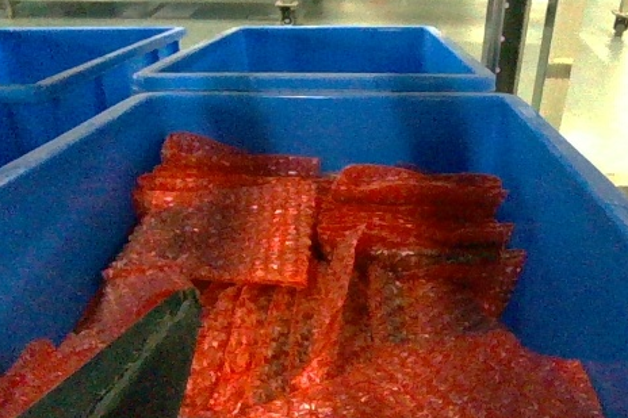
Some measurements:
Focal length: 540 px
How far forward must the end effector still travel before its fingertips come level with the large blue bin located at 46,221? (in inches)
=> 7.6 inches
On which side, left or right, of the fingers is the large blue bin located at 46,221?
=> Left
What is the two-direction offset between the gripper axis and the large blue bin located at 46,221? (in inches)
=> Left by 8.2 inches / down by 4.6 inches
